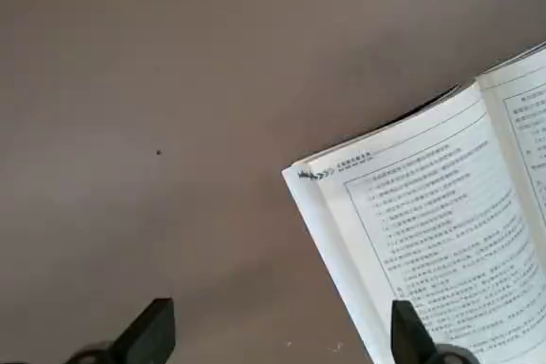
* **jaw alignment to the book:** 0.12 meters to the right, then 0.02 meters up
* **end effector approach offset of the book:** 0.12 meters
